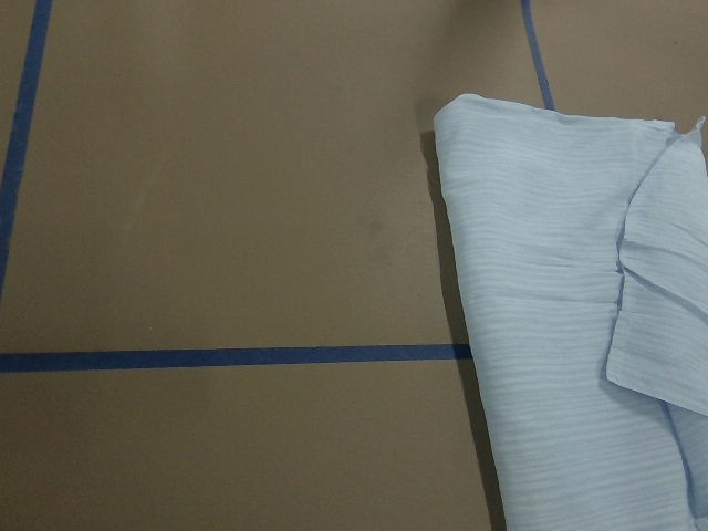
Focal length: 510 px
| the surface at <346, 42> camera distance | 16.1 inches |
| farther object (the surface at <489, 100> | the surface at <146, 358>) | the surface at <489, 100> |
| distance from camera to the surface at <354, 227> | 13.8 inches |
